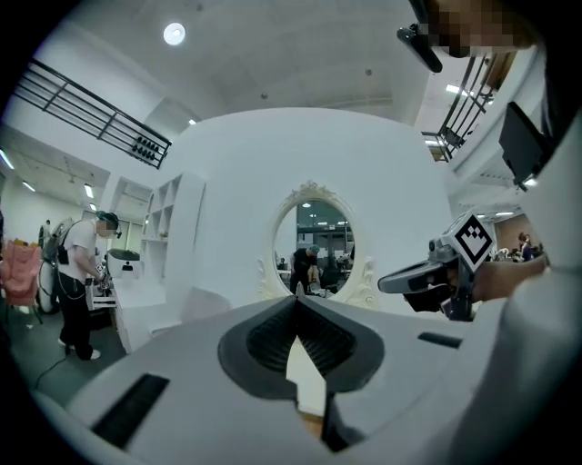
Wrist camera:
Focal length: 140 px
Question: Can you tell me which is farther away, the spot at 410,197 or the spot at 325,169?
Answer: The spot at 325,169.

Question: What's the z-distance of the spot at 283,250 from the camera?
Answer: About 78.1 cm.

Question: Guess how far the spot at 284,185 is from the lens.
Answer: About 88.5 cm.

Question: Depth comparison between the spot at 240,288 and the spot at 326,238: which is farther?
Answer: The spot at 240,288.

Question: From the camera, how far is the spot at 356,257?
Answer: About 61.0 cm.

Question: Next, the distance between the spot at 240,288 and the spot at 283,250.
Answer: About 39.9 cm.

